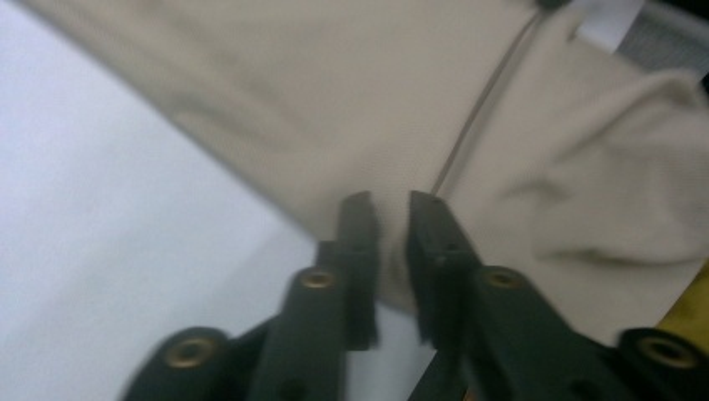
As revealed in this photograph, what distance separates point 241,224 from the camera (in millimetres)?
123

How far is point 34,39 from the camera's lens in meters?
0.145

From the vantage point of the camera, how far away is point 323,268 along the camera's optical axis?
7.3cm

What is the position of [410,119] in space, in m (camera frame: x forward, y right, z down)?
(0.132, 0.020, -0.030)

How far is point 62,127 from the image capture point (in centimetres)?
13.1

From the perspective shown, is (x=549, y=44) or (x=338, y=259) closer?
(x=338, y=259)

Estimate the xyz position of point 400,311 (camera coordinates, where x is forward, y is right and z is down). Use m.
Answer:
(0.100, 0.013, 0.030)

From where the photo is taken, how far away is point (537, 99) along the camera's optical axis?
0.144 m

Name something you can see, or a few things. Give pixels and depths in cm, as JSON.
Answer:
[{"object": "cloth", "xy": [335, 101], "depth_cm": 13.3}]

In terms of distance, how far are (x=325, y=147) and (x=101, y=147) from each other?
82 millimetres

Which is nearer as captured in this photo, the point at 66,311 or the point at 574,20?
the point at 66,311

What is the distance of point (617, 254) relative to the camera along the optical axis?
0.110 meters

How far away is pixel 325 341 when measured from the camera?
5.6 cm

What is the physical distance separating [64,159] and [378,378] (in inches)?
5.06

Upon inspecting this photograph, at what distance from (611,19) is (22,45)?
0.264 m

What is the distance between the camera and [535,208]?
116mm

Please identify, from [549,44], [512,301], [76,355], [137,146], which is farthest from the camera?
[549,44]

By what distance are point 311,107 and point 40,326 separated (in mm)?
106
